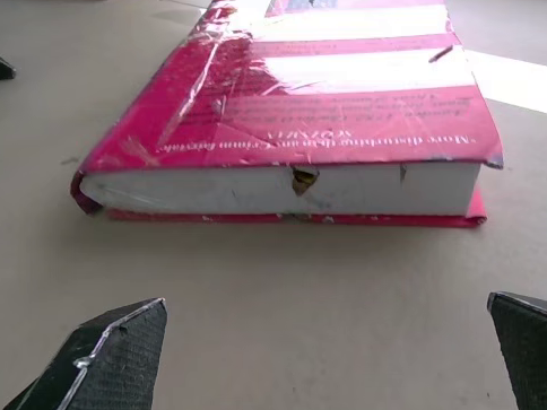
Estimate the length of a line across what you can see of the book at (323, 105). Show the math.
Physical span ≈ 15.0 cm
Opposite edges: (134, 102), (487, 108)
Apparent span = √((487 − 134)² + (108 − 102)²) = 353 px
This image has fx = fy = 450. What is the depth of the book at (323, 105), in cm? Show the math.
Distance = focal length × physical span / apparent span = 450 × 15.0 / 353 = 19.1 cm
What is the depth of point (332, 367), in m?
0.134
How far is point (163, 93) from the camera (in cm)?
20.7
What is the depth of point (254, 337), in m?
0.142
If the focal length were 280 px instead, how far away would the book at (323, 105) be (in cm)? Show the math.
Distance = focal length × physical span / apparent span = 280 × 15.0 / 353 = 11.9 cm
